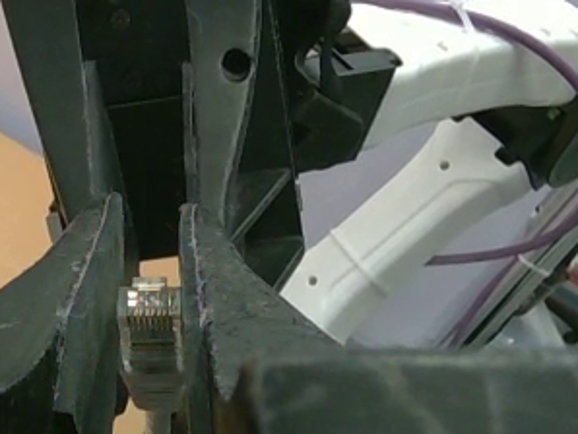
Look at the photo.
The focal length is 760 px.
Please compare the point at (156, 340) and the point at (47, 243) and say which is nearer to the camera. point at (156, 340)
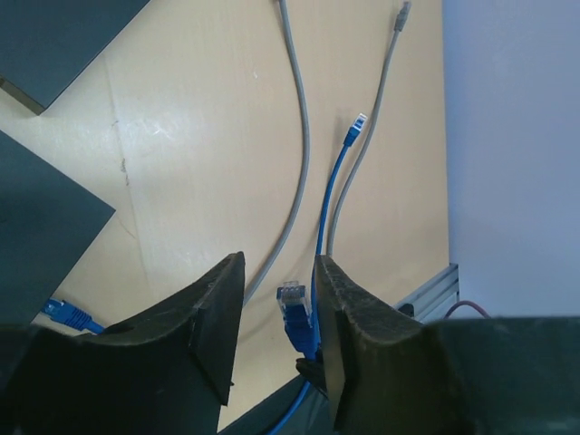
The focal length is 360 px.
Please compare the point at (205, 369) and the point at (227, 389) and say which is nearer to the camera. point at (205, 369)
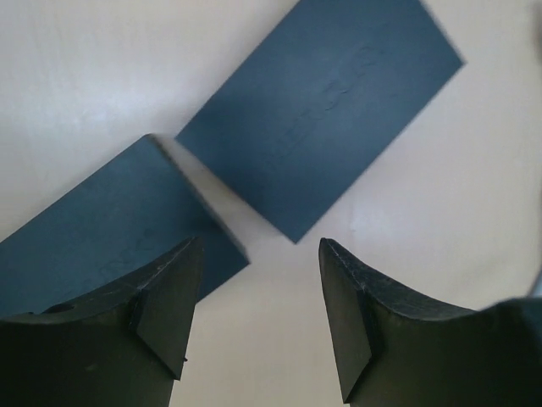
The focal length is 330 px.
Please compare the point at (377, 181) and the point at (155, 169) and say which is nearer to the camera. point at (155, 169)
